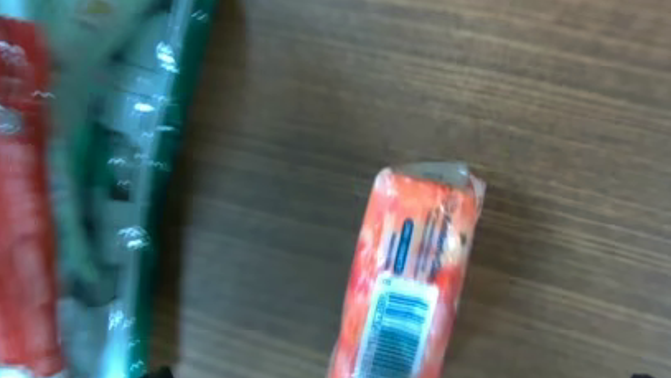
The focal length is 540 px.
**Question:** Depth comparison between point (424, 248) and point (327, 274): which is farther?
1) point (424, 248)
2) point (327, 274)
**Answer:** 2) point (327, 274)

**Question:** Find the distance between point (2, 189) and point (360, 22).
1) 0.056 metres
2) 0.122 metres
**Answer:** 2) 0.122 metres

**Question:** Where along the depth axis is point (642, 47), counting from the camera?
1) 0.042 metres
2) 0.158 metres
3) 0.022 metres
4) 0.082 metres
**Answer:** 2) 0.158 metres

